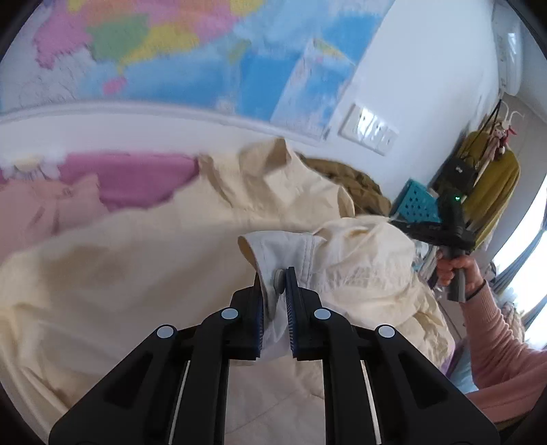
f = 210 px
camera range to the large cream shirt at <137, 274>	198 millimetres.
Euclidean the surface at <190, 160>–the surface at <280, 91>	200 millimetres.
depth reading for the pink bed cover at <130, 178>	291 millimetres.
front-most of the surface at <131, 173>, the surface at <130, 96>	The surface at <130, 96>.
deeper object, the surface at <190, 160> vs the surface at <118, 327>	The surface at <190, 160>.
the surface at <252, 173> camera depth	321 millimetres.
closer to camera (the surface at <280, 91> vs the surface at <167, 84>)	The surface at <167, 84>.
